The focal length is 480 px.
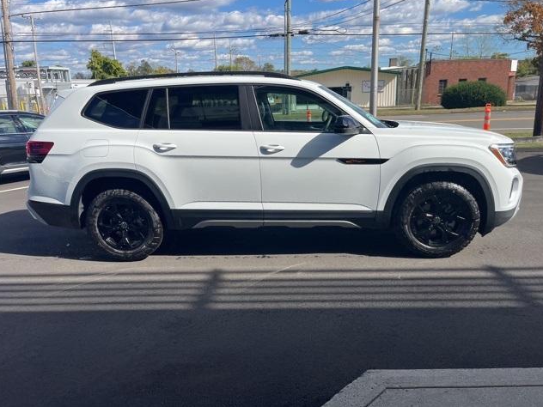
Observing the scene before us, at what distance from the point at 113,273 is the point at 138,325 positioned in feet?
4.54

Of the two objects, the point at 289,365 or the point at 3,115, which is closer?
the point at 289,365

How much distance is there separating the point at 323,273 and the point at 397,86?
166 ft

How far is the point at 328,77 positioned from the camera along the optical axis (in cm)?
5135

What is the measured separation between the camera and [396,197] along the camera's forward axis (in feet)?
16.6

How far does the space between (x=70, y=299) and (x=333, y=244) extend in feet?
9.84

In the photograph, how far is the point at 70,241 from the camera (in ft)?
20.5

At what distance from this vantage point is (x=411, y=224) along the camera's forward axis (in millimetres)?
5151

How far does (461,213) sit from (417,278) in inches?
37.5

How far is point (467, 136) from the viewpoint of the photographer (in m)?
5.01

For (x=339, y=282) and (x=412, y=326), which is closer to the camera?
(x=412, y=326)

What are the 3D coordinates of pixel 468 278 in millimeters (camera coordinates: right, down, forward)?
(1910, 728, 4660)

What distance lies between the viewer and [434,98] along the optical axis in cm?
5156

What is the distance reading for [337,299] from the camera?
168 inches

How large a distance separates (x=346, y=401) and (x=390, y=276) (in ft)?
6.91

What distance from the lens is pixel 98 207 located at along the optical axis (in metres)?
5.26

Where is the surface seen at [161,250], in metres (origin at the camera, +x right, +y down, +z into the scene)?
(-1.33, 0.57, 5.83)

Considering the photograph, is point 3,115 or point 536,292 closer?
point 536,292

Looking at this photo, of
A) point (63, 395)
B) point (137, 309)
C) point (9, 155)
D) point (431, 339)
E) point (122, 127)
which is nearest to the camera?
point (63, 395)

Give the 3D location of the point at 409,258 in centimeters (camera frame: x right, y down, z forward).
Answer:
(152, 60, 530)

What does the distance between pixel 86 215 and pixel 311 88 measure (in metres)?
2.85

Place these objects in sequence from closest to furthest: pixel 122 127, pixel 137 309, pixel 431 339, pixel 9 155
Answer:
pixel 431 339 → pixel 137 309 → pixel 122 127 → pixel 9 155

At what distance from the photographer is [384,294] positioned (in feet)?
14.3
